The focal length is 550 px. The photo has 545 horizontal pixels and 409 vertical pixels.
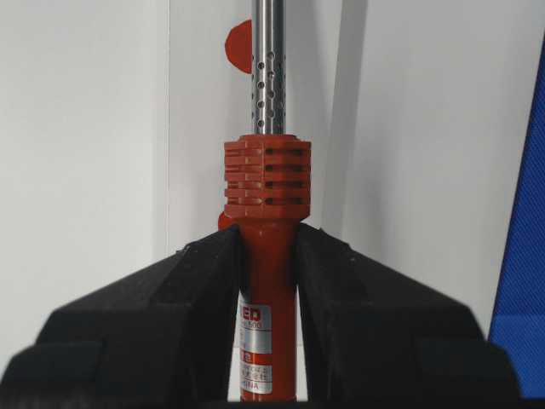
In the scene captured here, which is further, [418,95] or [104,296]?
[418,95]

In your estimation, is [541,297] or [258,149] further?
[541,297]

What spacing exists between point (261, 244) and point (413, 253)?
113 millimetres

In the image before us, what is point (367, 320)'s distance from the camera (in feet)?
0.26

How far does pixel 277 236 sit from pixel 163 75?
0.286ft

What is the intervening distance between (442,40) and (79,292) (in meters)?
0.18

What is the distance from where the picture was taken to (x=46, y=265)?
22.1 cm

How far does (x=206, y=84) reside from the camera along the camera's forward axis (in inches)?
7.49

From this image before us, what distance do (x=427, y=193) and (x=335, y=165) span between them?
0.140 feet

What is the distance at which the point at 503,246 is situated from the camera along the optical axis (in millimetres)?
245

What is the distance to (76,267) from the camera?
224mm

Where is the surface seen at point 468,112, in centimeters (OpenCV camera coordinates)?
(8.0, -4.0, 22.3)

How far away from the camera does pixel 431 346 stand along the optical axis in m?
0.07

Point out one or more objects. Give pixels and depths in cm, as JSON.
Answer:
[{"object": "soldering iron", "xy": [266, 256], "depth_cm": 14.9}]

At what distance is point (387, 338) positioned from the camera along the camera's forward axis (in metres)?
0.08

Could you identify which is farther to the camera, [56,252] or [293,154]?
[56,252]

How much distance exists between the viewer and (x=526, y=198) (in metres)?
0.24

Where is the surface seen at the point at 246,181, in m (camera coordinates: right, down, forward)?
(-0.006, -0.008, 0.148)
